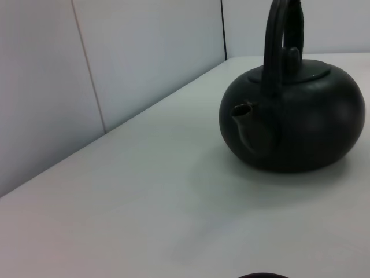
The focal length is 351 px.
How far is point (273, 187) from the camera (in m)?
0.322
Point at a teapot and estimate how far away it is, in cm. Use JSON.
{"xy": [301, 124], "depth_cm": 29.5}
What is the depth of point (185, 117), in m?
0.517
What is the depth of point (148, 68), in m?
0.595
